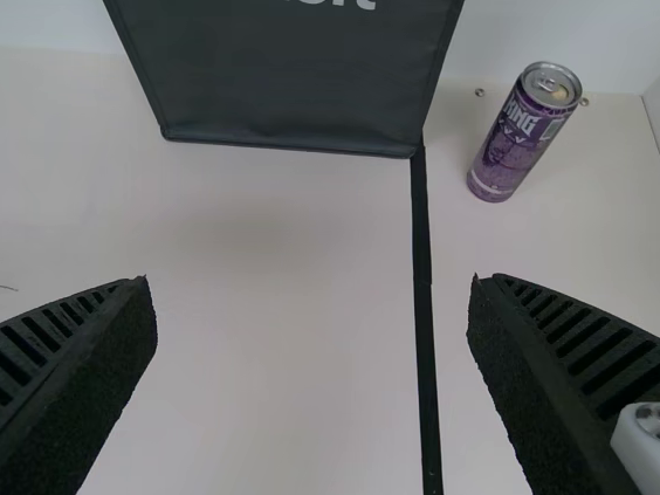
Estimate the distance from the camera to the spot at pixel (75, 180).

roughly 0.509 metres

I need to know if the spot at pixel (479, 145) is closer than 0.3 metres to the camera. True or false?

false

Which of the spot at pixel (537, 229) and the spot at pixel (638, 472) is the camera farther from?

the spot at pixel (537, 229)

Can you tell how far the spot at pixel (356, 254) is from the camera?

roughly 0.482 metres

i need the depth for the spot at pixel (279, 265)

roughly 0.473 metres

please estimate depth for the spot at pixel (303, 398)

roughly 0.415 metres

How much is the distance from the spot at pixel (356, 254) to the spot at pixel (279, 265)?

roughly 0.081 metres

